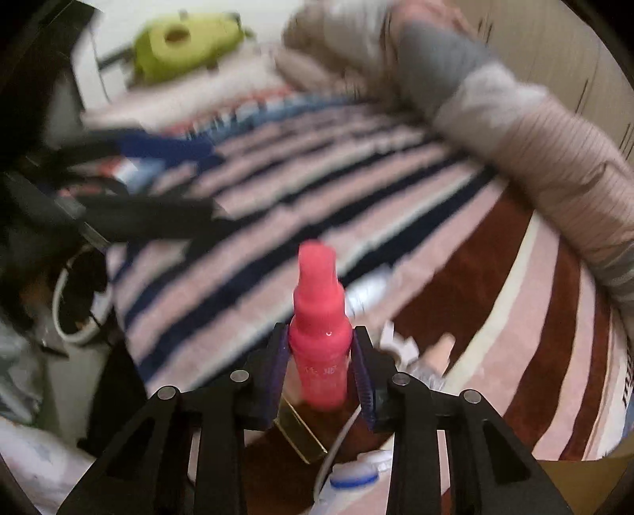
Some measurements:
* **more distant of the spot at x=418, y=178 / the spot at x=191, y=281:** the spot at x=418, y=178
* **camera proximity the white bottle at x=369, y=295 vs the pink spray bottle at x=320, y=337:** the pink spray bottle
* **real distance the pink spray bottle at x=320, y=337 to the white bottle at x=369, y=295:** 11 centimeters
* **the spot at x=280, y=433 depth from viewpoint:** 16 centimeters
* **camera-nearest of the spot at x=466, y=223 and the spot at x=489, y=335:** the spot at x=489, y=335
